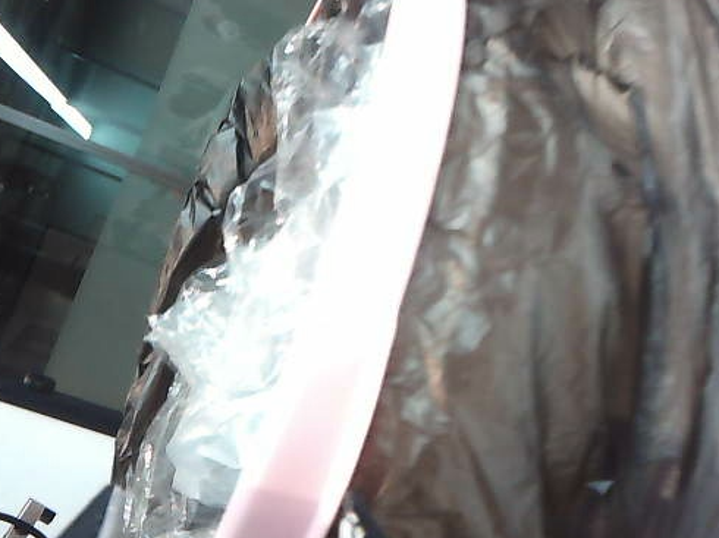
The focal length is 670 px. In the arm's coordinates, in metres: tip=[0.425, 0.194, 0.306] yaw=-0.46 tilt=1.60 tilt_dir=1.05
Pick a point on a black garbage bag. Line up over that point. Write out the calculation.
Black garbage bag: pixel (558, 447)
Where the gripper would land: (304, 528)
Gap right in the picture ≈ 0.013 m
Gap up in the picture ≈ 0.024 m
Picture right, in the arm's axes = (cos(yaw), sin(yaw)) = (cos(-0.46), sin(-0.46)) = (0.896, -0.444)
Picture up, in the arm's axes = (-sin(yaw), cos(yaw)) = (0.444, 0.896)
Move = gap right * picture right + gap up * picture up = 0.013 * (0.896, -0.444) + 0.024 * (0.444, 0.896) = (0.022, 0.016) m
Target = tip + move = (0.425, 0.194) + (0.022, 0.016) = (0.447, 0.210) m
Length of the move = sqrt(0.022^2 + 0.016^2) = 0.027 m
Lined up before moving (within 0.02 m)? 0.027 >= 0.02, so no
